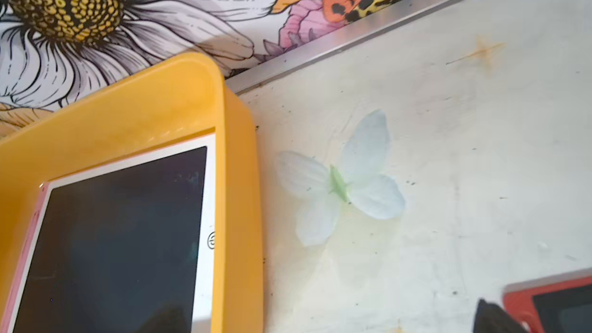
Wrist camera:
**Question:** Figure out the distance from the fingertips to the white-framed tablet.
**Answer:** Roughly 31.5 cm

